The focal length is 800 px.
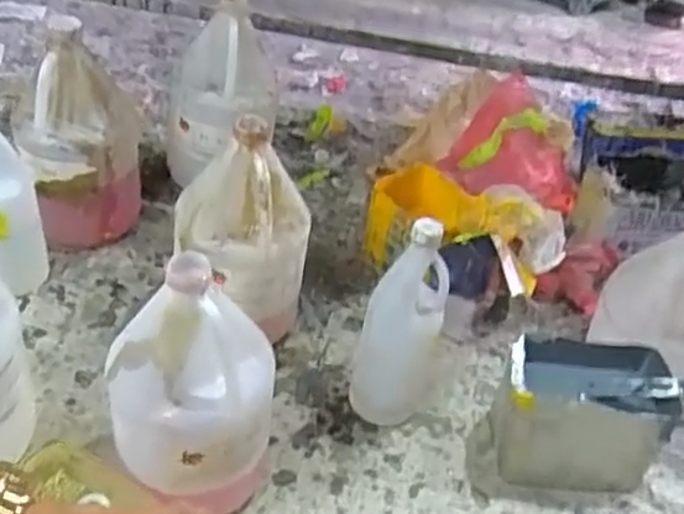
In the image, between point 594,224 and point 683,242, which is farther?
point 594,224

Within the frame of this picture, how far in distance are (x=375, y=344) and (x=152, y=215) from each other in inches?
18.19

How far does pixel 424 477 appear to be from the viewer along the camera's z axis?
2.843 ft

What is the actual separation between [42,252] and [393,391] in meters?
0.488

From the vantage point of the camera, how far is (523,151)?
1215mm

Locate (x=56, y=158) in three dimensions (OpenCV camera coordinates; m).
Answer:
(-0.356, -0.123, 0.983)

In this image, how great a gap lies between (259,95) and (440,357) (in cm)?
43.3

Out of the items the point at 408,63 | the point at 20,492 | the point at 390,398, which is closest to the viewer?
the point at 20,492

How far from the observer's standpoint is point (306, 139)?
1.347 meters

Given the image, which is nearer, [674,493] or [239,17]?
[674,493]

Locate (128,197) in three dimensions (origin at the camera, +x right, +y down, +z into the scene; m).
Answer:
(-0.286, -0.080, 1.059)

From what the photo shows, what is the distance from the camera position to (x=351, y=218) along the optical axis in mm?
1186

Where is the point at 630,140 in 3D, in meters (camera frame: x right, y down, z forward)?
(0.426, -0.173, 1.190)

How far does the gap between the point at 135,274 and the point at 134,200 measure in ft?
0.335

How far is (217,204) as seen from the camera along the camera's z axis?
2.901 ft

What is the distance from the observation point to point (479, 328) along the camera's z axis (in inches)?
40.55

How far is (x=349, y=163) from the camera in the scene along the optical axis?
127.4 centimetres

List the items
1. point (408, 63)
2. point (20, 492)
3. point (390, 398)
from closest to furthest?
point (20, 492) → point (390, 398) → point (408, 63)

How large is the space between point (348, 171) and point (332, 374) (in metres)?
0.399

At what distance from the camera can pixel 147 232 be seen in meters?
1.135

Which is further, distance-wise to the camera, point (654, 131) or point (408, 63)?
point (408, 63)

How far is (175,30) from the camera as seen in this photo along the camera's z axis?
149.6 cm

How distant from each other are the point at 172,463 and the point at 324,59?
0.996 meters
